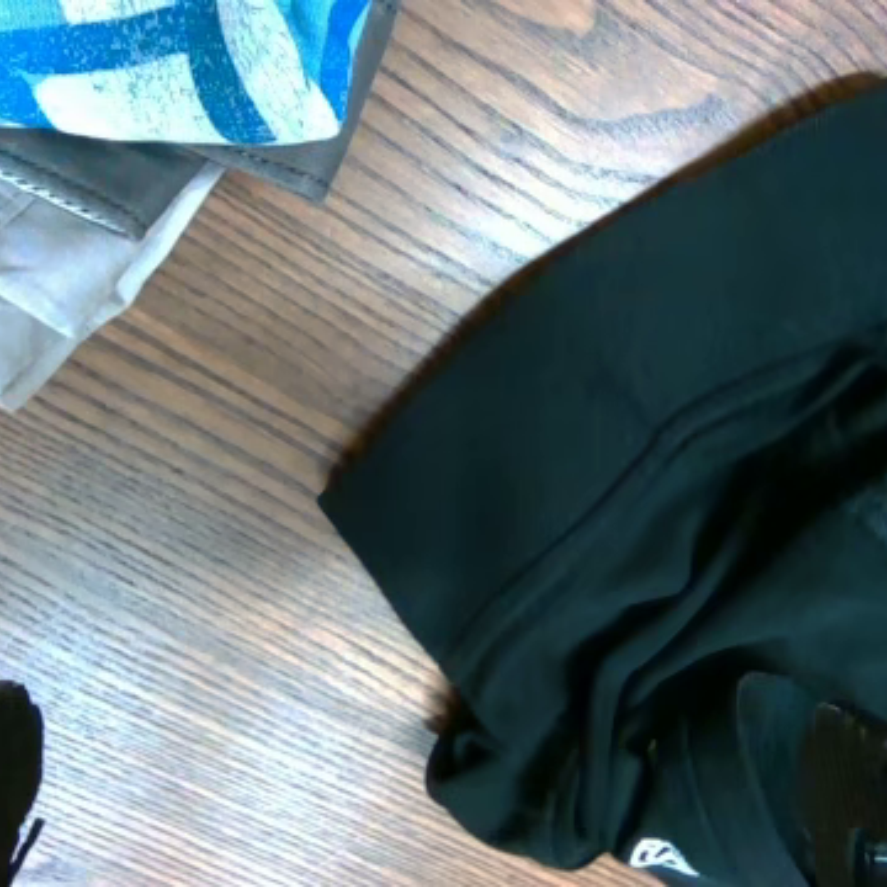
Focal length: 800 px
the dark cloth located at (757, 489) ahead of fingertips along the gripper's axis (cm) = 11.6
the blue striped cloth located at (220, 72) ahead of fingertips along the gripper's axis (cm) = 5.6
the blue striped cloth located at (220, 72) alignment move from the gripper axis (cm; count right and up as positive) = (-2.9, 7.0)
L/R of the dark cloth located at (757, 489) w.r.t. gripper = right
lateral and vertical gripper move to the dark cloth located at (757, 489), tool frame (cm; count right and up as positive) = (9.0, -3.2)
